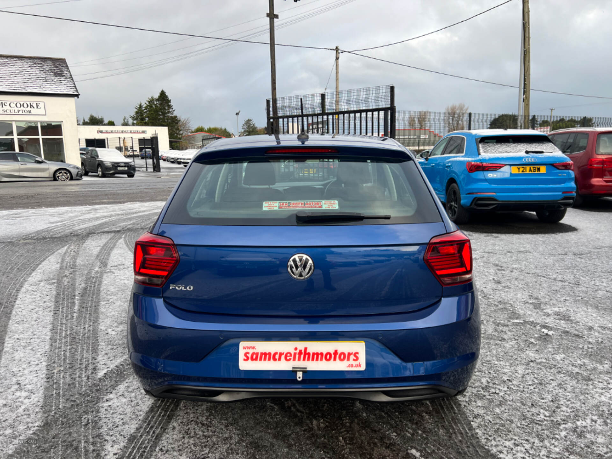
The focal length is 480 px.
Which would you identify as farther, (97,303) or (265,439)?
(97,303)

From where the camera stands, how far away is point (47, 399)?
275cm

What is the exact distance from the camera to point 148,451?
2.28 meters

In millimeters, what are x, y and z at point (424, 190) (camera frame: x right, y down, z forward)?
(587, -193, 2385)

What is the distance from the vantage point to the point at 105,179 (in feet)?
75.9

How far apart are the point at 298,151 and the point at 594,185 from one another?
9.54 meters

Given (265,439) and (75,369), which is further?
(75,369)

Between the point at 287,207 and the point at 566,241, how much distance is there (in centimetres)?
633

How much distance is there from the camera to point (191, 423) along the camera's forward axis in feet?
8.28

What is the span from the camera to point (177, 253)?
2.13 meters

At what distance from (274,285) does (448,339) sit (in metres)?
0.81

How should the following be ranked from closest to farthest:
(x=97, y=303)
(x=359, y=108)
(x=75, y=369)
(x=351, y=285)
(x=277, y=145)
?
(x=351, y=285)
(x=277, y=145)
(x=75, y=369)
(x=97, y=303)
(x=359, y=108)

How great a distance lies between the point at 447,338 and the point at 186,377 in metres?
1.16

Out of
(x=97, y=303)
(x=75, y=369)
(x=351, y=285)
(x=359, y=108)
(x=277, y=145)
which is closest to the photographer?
(x=351, y=285)

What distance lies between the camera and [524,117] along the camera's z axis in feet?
65.5

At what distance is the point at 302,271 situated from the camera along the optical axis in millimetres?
2070

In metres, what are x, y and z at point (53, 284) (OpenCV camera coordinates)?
(-2.66, 0.58, 5.07)

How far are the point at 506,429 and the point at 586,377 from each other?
895 millimetres

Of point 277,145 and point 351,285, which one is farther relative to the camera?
point 277,145

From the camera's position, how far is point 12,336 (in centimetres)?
369

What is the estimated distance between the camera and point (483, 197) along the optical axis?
7758mm

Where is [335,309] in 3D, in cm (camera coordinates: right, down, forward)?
(13, 35, 210)

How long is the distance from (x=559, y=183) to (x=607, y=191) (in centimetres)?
299
